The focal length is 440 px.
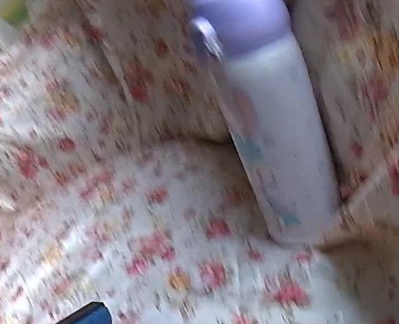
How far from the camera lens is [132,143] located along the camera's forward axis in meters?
0.644

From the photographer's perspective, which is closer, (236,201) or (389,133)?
(389,133)

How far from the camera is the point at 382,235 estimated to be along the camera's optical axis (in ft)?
0.726

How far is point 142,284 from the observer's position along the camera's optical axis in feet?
1.252

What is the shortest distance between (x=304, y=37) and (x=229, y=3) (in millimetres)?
62

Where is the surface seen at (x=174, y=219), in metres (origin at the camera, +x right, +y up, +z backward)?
(-0.024, -0.056, -0.438)

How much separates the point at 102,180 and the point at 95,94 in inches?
5.03

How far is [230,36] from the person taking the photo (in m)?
0.252

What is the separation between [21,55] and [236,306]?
563 millimetres

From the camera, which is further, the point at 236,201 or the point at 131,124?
the point at 131,124

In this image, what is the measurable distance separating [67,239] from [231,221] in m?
0.218

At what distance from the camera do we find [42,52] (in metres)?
0.650

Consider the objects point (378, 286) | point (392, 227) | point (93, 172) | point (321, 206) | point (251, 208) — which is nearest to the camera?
point (392, 227)

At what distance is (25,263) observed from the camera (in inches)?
20.56

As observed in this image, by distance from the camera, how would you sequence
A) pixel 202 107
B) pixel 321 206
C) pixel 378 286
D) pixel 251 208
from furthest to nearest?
1. pixel 202 107
2. pixel 251 208
3. pixel 321 206
4. pixel 378 286

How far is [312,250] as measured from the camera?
30.5 centimetres

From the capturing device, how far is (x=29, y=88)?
2.111 feet

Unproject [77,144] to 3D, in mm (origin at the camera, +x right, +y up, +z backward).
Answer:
(-182, 27, -652)

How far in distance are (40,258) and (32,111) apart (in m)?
0.240

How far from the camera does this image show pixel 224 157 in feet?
1.660

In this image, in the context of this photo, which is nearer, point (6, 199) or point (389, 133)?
point (389, 133)

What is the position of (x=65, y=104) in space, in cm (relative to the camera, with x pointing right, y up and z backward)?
(-19.7, 8.6, -63.6)

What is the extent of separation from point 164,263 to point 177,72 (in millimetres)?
257
